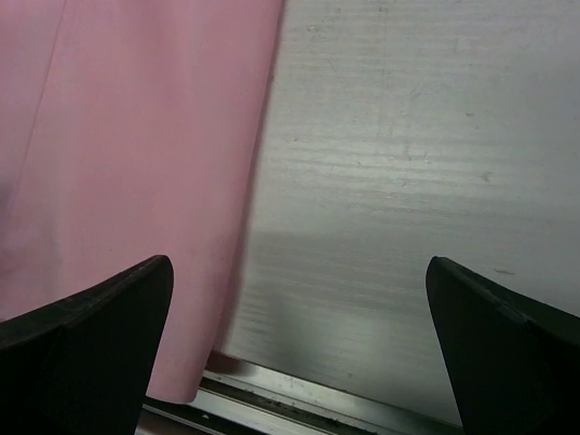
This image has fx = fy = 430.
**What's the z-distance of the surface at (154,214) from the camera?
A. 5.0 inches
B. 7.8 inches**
B

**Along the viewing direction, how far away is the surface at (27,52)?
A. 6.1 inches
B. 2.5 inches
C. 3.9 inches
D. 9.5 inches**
D

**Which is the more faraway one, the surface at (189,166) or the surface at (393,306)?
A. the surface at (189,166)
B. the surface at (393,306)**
A

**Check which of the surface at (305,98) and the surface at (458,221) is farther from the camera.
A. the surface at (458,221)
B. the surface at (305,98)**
B

